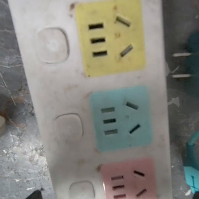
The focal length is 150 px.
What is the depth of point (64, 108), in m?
0.086
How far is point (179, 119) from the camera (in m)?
0.122
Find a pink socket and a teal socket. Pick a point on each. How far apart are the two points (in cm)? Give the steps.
Pink socket: pixel (128, 184), depth: about 9.8 cm
Teal socket: pixel (122, 119), depth: about 8.9 cm
Difference across the image: about 4.1 cm
Depth difference = 9.8 - 8.9 = 0.9 cm
Total distance = sqrt(difference across the image^2 + depth difference^2) = sqrt(4.1^2 + 0.9^2) = 4.2 cm
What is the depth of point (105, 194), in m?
0.099
